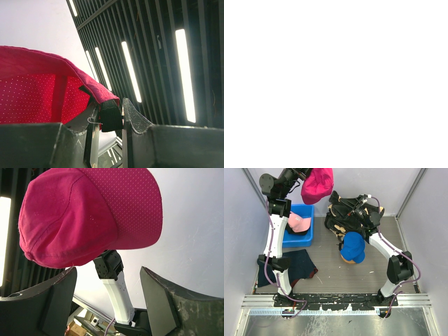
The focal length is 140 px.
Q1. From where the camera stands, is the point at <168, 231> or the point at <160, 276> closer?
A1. the point at <160, 276>

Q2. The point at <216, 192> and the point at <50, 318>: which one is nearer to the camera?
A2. the point at <50, 318>

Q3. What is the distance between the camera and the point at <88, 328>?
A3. about 79.5cm

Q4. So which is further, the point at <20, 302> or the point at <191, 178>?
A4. the point at <191, 178>

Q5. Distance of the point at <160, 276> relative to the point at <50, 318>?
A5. about 8.5cm

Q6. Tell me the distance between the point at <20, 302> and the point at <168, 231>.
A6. about 73.0cm

